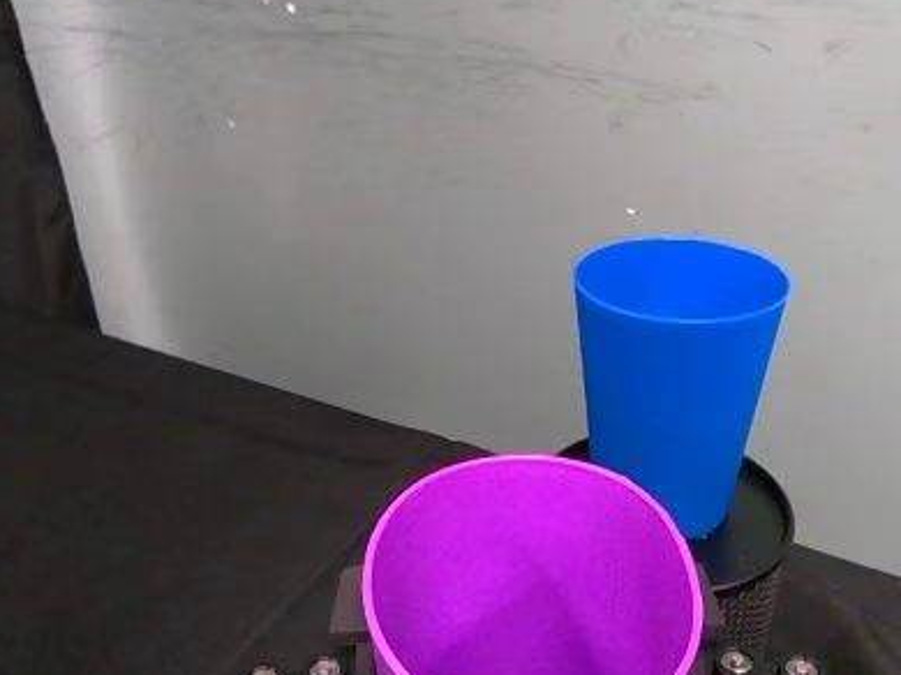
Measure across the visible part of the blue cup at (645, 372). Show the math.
Actual size ≈ 5.3 cm
Opposite edges: (580, 355), (756, 403)
Size in the image = √((756 - 580)² + (403 - 355)²) = 182 px
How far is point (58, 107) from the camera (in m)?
0.997
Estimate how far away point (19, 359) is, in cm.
59.9
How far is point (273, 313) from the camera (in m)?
0.970
